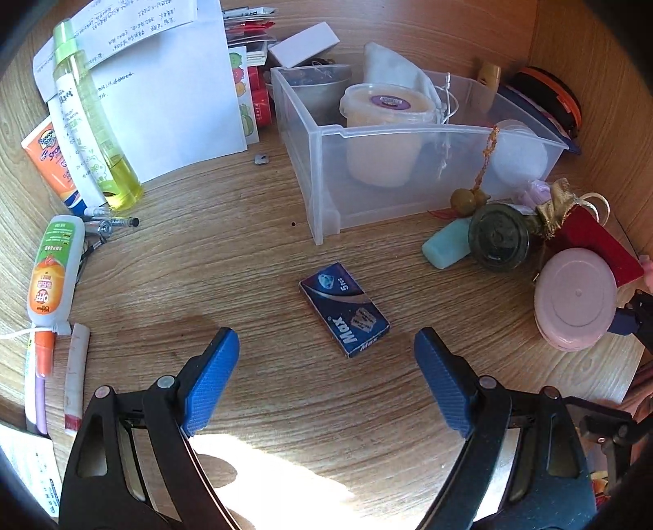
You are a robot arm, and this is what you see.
(1) the small dark-blue box at 354,321 broader than 4 centimetres
Yes or no?
Solution: No.
(2) What depth does the camera see the small dark-blue box at 354,321 at, in cm? Just the number.
Solution: 12.2
